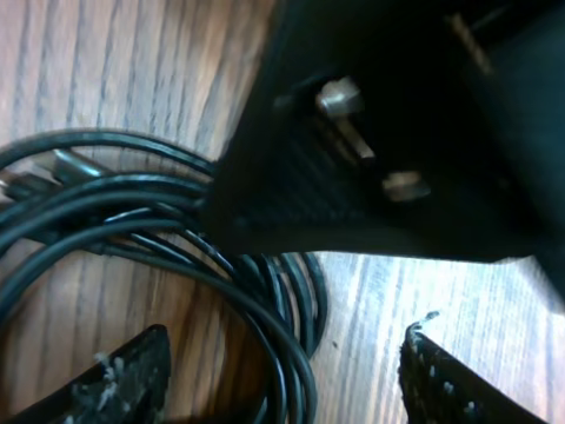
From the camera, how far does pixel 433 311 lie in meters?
0.16

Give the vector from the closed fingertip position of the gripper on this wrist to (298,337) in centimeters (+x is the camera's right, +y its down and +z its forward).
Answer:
(0.5, 1.3, 4.7)

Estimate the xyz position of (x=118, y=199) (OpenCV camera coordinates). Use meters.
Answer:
(-0.051, -0.004, 0.119)

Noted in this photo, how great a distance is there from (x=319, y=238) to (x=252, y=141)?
0.03 meters

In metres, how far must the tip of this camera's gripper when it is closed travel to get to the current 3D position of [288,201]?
0.04

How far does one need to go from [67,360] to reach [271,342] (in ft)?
0.22

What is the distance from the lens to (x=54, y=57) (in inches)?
4.92

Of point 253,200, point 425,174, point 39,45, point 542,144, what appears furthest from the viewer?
point 39,45

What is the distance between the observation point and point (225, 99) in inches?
5.42

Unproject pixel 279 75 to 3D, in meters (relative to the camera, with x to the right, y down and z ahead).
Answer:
(-0.001, -0.025, 0.071)

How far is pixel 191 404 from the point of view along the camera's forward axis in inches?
5.25

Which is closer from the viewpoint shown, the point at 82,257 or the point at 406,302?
the point at 82,257

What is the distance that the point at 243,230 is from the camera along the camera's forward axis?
0.362 ft

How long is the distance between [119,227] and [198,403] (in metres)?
0.07

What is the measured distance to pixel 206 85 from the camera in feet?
0.45

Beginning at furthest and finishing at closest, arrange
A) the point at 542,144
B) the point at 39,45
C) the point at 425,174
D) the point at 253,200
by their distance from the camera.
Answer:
the point at 39,45, the point at 253,200, the point at 425,174, the point at 542,144

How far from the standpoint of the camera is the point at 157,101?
13.2 centimetres

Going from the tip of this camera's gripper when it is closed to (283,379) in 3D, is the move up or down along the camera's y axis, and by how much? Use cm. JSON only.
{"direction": "down", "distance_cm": 2.5}

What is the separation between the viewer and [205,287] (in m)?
0.14

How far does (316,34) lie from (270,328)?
99 millimetres

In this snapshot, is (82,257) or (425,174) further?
(82,257)

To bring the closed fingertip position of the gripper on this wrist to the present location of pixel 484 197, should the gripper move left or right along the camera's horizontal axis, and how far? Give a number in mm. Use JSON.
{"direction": "right", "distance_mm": 34}

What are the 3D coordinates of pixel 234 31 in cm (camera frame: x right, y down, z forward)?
(-1.7, -6.5, 13.9)

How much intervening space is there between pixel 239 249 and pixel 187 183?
3.0 cm

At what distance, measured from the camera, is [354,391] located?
147 millimetres

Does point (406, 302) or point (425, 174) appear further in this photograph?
point (406, 302)

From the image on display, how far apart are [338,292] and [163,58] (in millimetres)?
106
